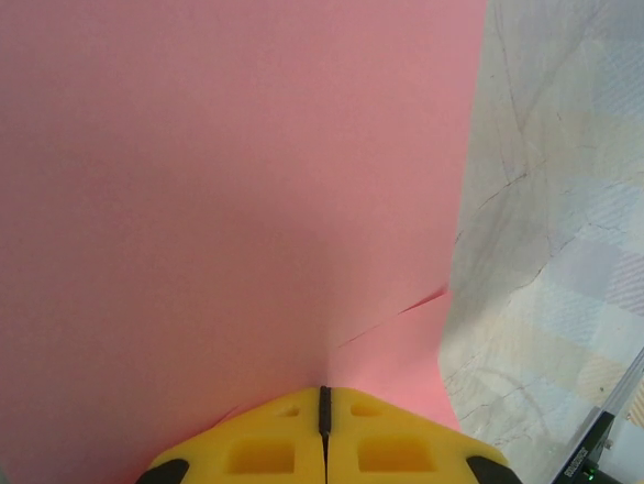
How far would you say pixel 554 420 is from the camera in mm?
283

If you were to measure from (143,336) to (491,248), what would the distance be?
104 millimetres

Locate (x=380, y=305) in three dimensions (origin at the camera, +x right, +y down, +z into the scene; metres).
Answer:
(0.013, 0.014, 0.098)

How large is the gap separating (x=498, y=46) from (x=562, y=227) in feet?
0.316

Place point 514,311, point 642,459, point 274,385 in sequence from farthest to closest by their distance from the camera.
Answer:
point 642,459
point 514,311
point 274,385

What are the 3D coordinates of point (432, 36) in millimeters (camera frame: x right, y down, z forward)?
(21, -39, 82)

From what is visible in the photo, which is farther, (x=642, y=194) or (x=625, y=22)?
(x=642, y=194)

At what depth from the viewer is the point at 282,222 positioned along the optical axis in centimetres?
7.1

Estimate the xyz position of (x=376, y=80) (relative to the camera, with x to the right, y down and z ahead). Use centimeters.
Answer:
(1.0, -2.8, 7.6)

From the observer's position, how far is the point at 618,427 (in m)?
0.541

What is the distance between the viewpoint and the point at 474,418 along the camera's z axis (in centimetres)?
16.9

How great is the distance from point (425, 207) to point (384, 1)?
44 millimetres

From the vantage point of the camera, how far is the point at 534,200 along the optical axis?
142 millimetres

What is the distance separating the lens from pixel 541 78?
0.388ft

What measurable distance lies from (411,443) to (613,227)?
21.5cm

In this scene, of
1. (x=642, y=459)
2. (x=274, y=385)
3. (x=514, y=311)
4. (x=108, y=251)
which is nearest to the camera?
(x=108, y=251)

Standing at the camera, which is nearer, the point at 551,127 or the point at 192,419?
the point at 192,419

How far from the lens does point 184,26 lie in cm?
5.1

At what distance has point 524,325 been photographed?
175 millimetres

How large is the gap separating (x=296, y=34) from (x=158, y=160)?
2.7cm

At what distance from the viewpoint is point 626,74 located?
166mm

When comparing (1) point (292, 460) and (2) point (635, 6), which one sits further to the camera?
(2) point (635, 6)

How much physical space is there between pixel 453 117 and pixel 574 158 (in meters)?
0.086
